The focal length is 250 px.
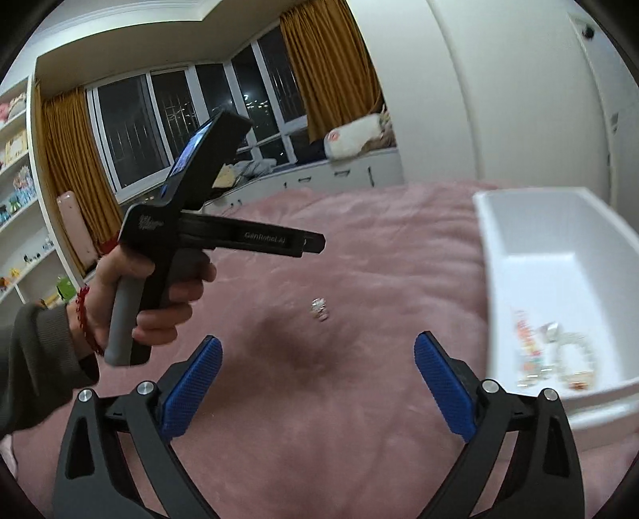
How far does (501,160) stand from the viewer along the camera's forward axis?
86.3cm

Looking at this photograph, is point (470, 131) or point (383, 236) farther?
point (470, 131)

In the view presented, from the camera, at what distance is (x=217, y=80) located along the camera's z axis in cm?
218.0

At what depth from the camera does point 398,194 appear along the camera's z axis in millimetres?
622

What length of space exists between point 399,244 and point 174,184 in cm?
36.0

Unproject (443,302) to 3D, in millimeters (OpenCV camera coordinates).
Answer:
(146, 43, 262)

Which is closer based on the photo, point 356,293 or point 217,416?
point 217,416

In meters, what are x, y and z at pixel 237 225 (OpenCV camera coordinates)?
(-0.051, -0.025, 0.145)

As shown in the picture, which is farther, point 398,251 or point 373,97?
point 373,97

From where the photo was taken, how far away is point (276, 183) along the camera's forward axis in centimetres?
205.9

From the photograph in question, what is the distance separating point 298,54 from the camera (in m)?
1.66

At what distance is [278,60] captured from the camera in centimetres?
190.8

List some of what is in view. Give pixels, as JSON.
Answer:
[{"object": "box", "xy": [531, 256]}]

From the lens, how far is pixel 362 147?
1.46 meters

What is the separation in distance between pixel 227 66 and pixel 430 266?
337.9cm

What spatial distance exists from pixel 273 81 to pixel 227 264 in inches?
100.95

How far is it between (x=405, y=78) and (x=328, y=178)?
100.0cm

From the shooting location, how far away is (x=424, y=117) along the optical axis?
35.81 inches
